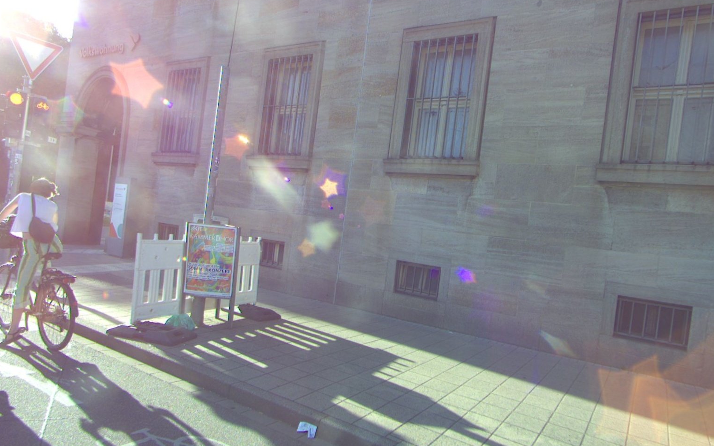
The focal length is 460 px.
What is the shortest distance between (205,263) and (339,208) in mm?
3183

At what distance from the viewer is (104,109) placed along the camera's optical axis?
47.6ft

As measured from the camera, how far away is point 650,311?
5813mm

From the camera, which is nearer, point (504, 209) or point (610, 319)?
point (610, 319)

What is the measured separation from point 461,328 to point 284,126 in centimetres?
520

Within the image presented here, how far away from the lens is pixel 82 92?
1390 centimetres

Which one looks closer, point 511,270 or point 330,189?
point 511,270

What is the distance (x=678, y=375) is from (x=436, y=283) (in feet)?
11.4

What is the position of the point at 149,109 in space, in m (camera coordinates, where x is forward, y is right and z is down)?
(12.08, -5.27, -2.77)

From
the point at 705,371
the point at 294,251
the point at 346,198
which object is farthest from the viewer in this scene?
the point at 294,251

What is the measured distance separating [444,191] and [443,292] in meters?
1.56

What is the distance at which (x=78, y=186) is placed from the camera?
14233mm

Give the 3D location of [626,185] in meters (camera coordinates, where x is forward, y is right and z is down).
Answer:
(5.90, 3.54, -0.48)

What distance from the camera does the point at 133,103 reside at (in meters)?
12.5

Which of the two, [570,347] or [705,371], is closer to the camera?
[705,371]

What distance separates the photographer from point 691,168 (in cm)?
545

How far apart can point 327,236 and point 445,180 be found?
249 centimetres

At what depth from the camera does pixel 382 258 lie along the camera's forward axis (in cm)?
792

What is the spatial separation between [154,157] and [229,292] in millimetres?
7037

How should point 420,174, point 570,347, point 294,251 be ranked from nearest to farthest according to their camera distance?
point 570,347
point 420,174
point 294,251

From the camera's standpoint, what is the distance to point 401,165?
773 cm

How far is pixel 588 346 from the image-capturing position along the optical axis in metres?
6.00

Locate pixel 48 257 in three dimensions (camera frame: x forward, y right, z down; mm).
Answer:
(4859, -3165, 343)
